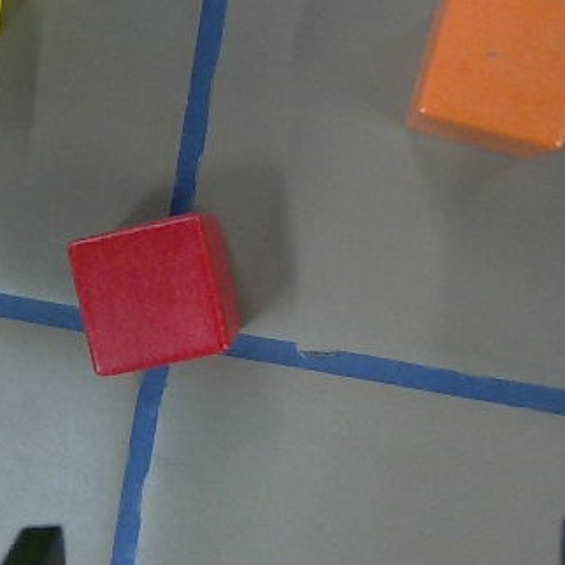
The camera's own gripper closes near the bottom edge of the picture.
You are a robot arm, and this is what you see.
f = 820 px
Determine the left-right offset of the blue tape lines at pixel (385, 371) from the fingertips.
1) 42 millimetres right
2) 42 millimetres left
1
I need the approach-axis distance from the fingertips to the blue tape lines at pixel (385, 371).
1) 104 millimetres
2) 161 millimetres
2
